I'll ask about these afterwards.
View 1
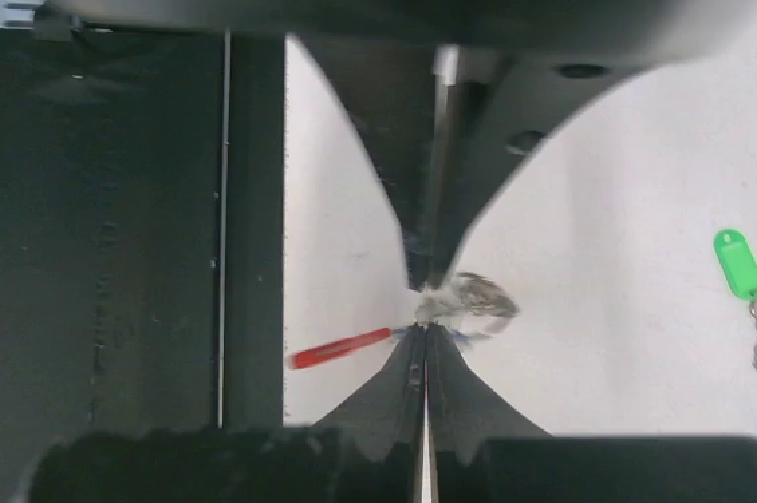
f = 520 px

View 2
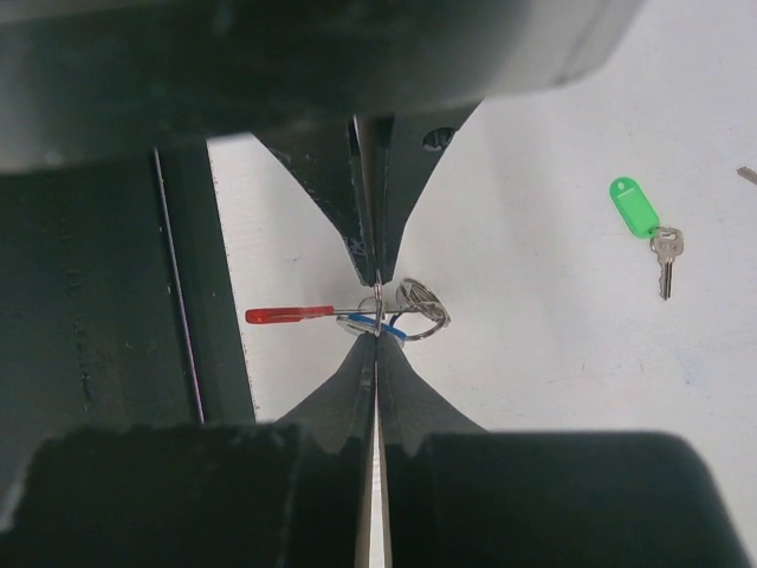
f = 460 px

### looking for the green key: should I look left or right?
right

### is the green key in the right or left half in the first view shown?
right

